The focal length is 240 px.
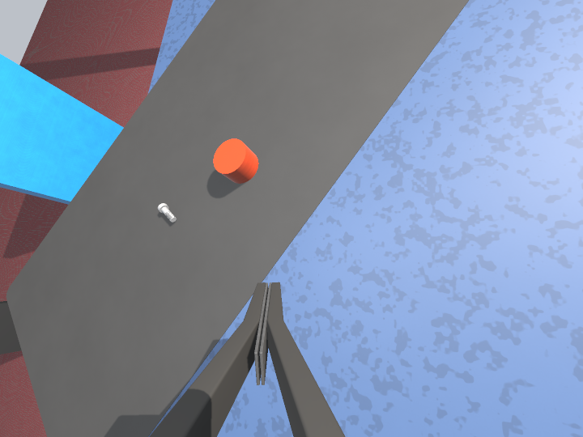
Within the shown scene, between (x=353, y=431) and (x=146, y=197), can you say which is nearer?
(x=353, y=431)

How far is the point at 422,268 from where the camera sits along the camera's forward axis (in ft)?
0.498

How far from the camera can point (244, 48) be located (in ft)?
0.876

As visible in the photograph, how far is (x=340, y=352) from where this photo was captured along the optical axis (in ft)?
0.513

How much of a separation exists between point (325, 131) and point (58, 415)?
36.5cm

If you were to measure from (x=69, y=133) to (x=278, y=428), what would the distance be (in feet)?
5.746

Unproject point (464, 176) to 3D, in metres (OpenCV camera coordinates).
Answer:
(0.113, -0.027, 0.156)

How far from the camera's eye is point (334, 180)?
18.8 cm

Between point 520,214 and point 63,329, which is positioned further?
point 63,329

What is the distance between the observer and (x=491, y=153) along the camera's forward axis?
0.154 metres

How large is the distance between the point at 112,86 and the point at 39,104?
1.262 meters

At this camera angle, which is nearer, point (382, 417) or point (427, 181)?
point (382, 417)

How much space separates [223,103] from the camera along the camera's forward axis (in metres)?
0.256

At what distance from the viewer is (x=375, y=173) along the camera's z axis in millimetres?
178

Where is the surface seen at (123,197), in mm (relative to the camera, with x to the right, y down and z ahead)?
(-195, -25, 278)

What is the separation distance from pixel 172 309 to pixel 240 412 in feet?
0.325

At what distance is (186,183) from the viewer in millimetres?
246
